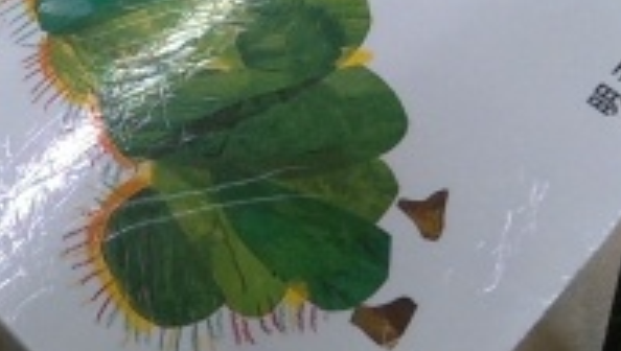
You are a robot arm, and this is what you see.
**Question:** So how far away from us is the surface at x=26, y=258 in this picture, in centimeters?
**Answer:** 7.5 cm

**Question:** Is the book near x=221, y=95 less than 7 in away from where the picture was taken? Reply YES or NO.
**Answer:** YES

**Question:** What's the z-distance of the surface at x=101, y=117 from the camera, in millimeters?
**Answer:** 91 mm

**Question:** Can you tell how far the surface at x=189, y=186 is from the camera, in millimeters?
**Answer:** 79 mm

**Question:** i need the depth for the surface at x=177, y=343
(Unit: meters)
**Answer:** 0.072 m

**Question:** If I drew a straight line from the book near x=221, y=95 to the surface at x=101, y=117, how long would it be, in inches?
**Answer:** 0.7 in

